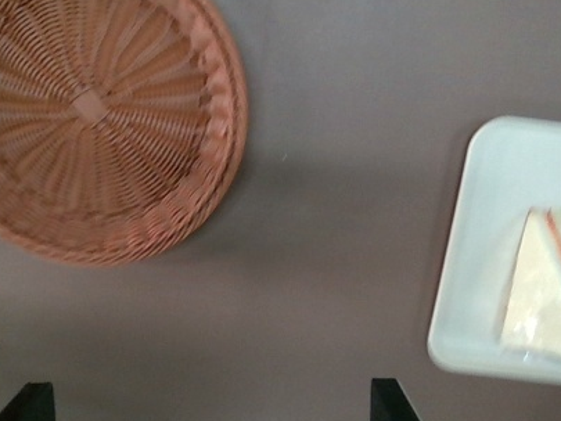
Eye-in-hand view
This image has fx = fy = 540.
Q1. Estimate depth: the surface at (434, 175). A rough figure will do.
A1. Depth: 21 in.

Q2. Between the surface at (33, 24) and the surface at (434, 175), how far is it? A rough figure will do.
A2. Just about 16 in.

Q3. What's the distance to the surface at (33, 24) from the camera position? A rough figure will do.
A3. It's roughly 19 in from the lens.

Q4. Estimate how far from the lens the surface at (132, 67) is. A rough figure will do.
A4. Somewhere near 20 in.

Q5. Depth estimate for the tray at (491, 254), please. A rough figure will do.
A5. Roughly 22 in.

Q6. Quick sanity check: the surface at (107, 245) more than 27 in out from the camera? Yes or no?
A6. No

